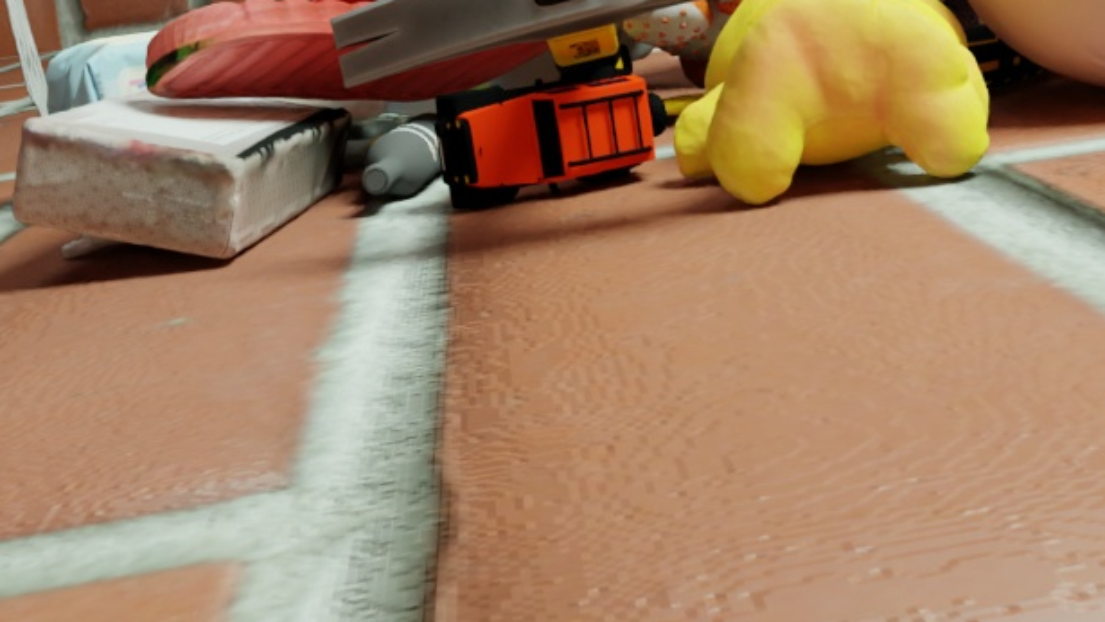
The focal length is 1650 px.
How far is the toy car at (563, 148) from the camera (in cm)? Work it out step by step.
Edges: (440, 148), (660, 116)
Real size: about 9.7 cm
Size in pixels = sqrt((660 - 440)^2 + (148 - 116)^2) = 222 px
Depth = focal length * real size / size in pixels = 1650 * 9.7 / 222 = 72.1 cm
